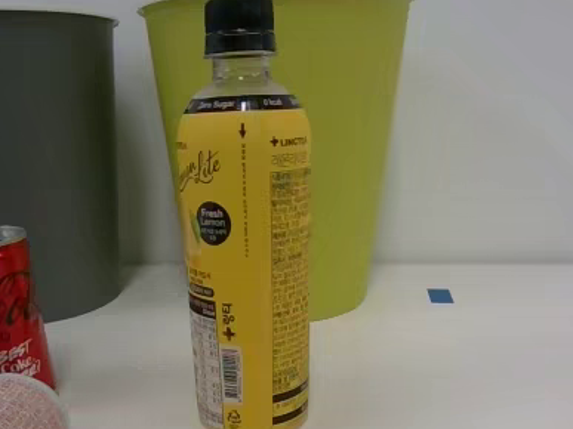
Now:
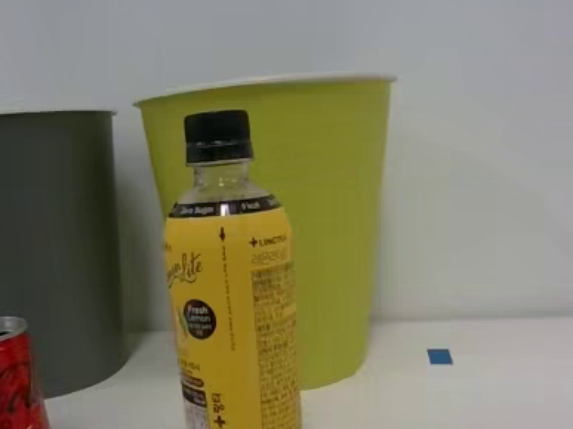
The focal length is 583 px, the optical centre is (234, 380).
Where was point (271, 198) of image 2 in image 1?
[293, 98]
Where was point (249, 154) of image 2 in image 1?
[272, 47]
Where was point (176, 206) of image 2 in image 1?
[193, 102]
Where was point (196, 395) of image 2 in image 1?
[205, 306]
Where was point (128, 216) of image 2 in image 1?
[125, 140]
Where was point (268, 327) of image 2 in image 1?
[284, 235]
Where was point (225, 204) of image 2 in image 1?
[246, 99]
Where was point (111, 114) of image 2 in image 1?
[113, 24]
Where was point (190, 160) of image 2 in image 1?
[208, 51]
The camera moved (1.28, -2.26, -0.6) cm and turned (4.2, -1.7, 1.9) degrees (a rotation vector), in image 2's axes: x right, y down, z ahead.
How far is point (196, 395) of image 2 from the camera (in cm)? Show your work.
Same point in image 1: (205, 306)
Lens distortion: small
Without the rotation = (205, 306) rotated by (-4.2, 1.7, -1.9) degrees = (221, 350)
Parallax in y = 350 - 395 = -45 px
Pixels from centre = 350 - 380 = -30 px
Depth = (focal length · move down - pixels from centre · move ahead) / parallax = (583 · (-2.26) - (-30) · (-0.6)) / (-45) = (-1317.58 - 18) / (-45) = -1335.58 / (-45) = 29.7 cm
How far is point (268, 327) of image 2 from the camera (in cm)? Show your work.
Same point in image 1: (284, 235)
Lens distortion: small
Without the rotation = (284, 235) rotated by (-4.2, 1.7, -1.9) degrees = (296, 277)
Parallax in y = 277 - 327 = -50 px
Pixels from centre = 277 - 380 = -103 px
Depth = (focal length · move down - pixels from centre · move ahead) / parallax = (583 · (-2.26) - (-103) · (-0.6)) / (-50) = (-1317.58 - 61.8) / (-50) = -1379.38 / (-50) = 27.6 cm
